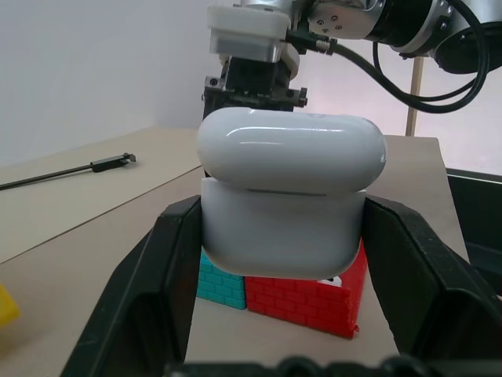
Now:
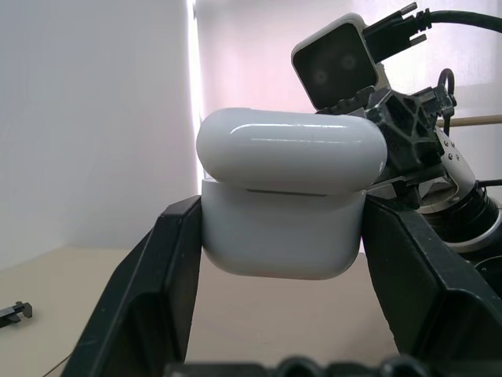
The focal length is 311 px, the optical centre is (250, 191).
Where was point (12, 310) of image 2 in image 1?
[122, 157]
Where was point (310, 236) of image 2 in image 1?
moved
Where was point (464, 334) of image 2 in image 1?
on the gripper
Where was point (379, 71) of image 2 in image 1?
out of view
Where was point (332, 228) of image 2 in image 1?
moved
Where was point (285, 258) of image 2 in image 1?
moved
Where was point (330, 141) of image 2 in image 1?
moved
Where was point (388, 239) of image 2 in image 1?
on the gripper
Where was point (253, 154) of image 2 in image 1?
moved
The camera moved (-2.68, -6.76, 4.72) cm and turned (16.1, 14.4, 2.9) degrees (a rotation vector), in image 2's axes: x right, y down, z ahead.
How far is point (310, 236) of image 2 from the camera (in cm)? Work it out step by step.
Same point in image 1: it moved, so can't triangulate
Depth by eye ≈ 8.9 cm
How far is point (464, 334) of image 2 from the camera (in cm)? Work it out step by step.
Same point in image 1: it moves with the camera, so can't triangulate
Depth by eye ≈ 6.0 cm
